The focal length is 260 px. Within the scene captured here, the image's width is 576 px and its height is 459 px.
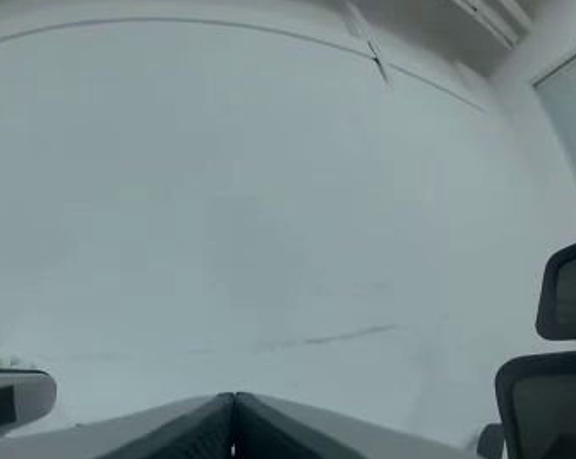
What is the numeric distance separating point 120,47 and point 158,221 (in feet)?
2.17

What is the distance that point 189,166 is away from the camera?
61.5 centimetres

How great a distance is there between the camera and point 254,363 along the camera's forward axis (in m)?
0.52

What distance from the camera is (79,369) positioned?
373 millimetres

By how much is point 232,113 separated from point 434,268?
2.590ft

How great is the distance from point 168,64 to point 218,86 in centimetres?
18.2

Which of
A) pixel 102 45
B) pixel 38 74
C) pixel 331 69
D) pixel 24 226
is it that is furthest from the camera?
pixel 331 69

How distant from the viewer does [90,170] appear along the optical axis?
20.30 inches

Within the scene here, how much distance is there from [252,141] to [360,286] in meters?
0.49

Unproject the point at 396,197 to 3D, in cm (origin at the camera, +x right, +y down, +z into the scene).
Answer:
(35.6, -10.7, 85.0)

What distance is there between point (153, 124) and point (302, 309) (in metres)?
0.62

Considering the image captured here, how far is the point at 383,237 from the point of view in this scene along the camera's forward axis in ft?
2.53

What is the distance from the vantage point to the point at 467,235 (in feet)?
3.14

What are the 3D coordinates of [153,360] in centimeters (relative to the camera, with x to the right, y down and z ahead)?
(-27.3, 27.0, 44.2)

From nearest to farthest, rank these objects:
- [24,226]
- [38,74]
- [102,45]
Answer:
[24,226] → [38,74] → [102,45]

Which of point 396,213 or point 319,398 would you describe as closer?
point 319,398

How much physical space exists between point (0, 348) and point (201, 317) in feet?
1.56

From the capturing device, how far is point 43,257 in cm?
41.3

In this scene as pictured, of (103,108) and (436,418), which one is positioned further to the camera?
(436,418)

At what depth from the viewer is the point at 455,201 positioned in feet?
3.24

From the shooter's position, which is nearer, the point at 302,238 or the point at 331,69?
the point at 302,238

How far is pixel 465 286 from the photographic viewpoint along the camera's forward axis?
2.847ft

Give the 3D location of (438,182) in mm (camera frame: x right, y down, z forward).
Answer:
(581, -190, 977)
